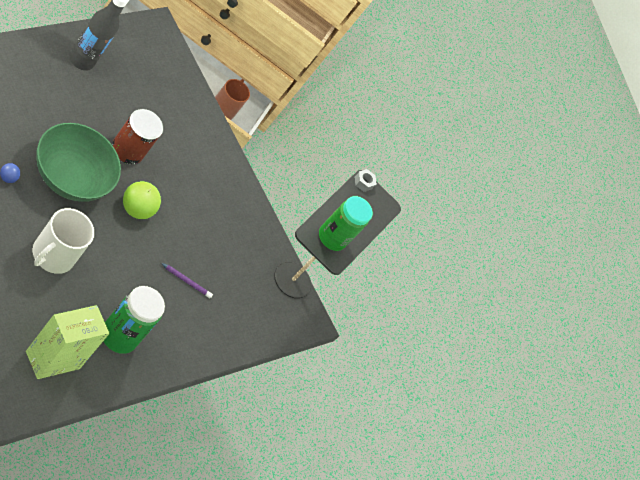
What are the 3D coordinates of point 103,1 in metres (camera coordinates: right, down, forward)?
(-0.582, -0.642, 4.805)

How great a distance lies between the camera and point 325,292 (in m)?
4.67

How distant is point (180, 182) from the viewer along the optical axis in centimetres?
382.7

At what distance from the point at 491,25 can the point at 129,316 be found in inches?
94.29

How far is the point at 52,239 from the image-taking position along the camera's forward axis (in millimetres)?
3486

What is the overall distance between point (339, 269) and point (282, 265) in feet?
0.98

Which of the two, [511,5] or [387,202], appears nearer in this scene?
[387,202]

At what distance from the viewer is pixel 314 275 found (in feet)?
15.34

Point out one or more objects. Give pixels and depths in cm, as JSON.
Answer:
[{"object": "jar", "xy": [133, 319], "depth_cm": 343.4}, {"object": "nut", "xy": [367, 177], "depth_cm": 371.1}]

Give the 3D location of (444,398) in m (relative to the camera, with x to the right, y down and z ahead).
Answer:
(0.326, 0.415, 4.677)

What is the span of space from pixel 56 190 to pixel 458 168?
5.866 feet

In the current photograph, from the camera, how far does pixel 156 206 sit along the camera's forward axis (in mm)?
3690

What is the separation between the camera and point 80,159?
372.4 cm

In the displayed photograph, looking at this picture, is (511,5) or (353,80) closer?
(353,80)

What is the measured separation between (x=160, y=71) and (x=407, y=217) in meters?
1.19

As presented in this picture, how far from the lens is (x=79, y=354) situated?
3.40m

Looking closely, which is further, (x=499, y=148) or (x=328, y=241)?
(x=499, y=148)

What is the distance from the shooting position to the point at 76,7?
4.75 meters
